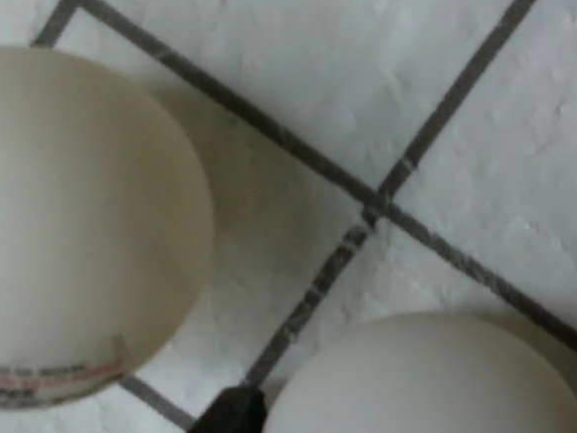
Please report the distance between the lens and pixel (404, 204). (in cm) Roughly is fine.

It's 12 cm away.

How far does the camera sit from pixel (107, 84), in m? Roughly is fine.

Maybe 0.10 m.

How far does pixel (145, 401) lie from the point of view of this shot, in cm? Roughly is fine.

Close to 13 cm.

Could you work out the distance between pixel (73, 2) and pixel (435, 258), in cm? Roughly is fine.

My estimate is 6 cm.

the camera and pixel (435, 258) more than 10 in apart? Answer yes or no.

no

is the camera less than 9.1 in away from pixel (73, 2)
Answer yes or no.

yes

